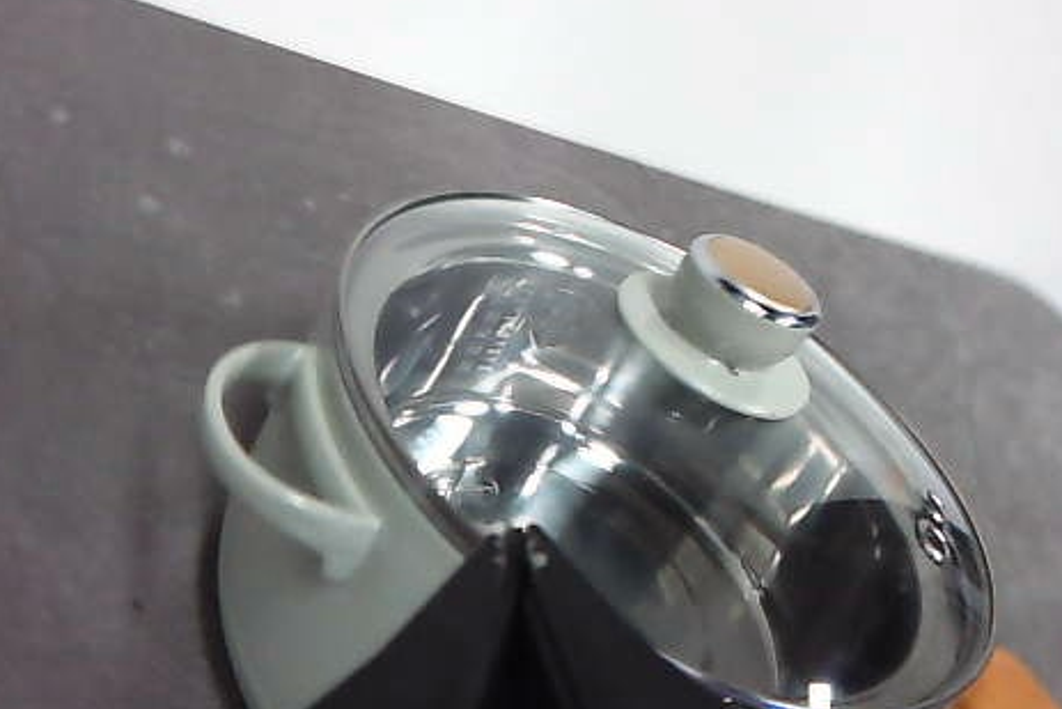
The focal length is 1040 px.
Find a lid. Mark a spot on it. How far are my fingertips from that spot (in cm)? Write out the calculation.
Where the fingertips would meet: pixel (516, 561), depth ≈ 13.3 cm
Lid: pixel (563, 427), depth ≈ 46.0 cm
Ahead = object depth - fingertip depth = 46.0 - 13.3 = 32.7 cm
Right of the fingertips ≈ 2.0 cm
Down from the fingertips ≈ 0.7 cm
Total distance = √(ahead² + right² + down²) = √(32.7² + 2.0² + 0.7²) = 32.8 cm
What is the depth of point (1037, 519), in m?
0.724
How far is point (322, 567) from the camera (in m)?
0.285
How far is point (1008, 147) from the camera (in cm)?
109.0
